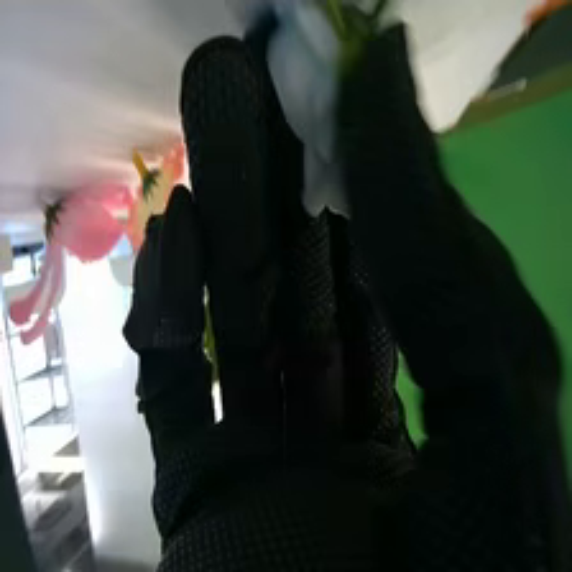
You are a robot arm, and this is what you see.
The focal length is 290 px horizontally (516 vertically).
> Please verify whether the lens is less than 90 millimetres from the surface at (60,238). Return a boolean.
False
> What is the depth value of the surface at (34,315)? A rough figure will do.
It's 163 millimetres away.
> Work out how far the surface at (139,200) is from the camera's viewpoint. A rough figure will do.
The camera is 147 millimetres from the surface at (139,200).
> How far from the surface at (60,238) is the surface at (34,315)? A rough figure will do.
Close to 28 millimetres.
